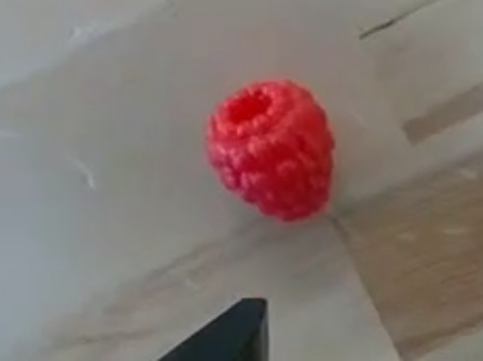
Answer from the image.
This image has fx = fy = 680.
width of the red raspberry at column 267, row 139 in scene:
0.023 metres
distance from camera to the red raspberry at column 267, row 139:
0.121 metres
